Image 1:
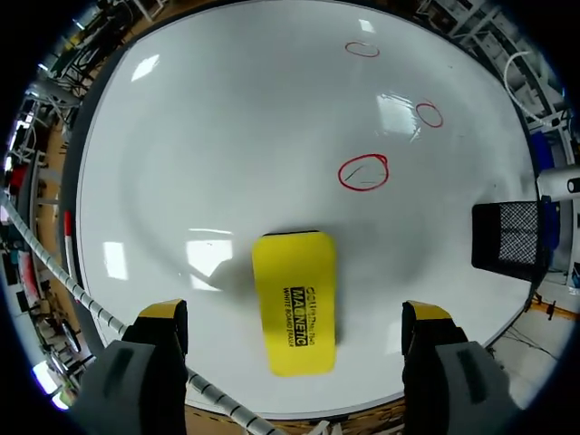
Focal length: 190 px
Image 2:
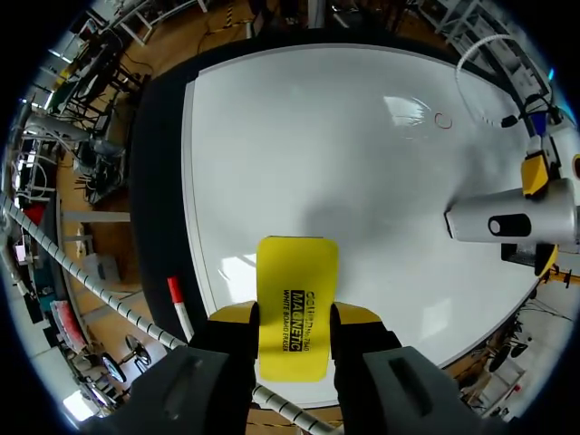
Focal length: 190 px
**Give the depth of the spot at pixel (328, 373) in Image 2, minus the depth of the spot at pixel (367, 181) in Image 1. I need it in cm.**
6.7 centimetres

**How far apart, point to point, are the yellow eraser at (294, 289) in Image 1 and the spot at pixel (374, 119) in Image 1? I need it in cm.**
14.9 centimetres

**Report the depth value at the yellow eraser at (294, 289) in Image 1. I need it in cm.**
11.0 centimetres

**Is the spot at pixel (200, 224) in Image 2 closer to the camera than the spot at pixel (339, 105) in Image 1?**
no

